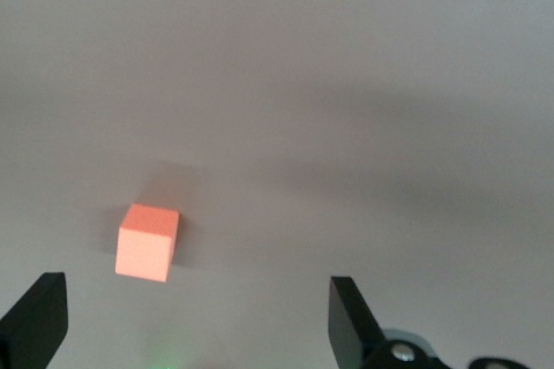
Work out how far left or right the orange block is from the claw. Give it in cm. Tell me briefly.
My estimate is 8.3 cm to the left.
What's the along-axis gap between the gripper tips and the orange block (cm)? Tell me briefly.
33.8 cm.
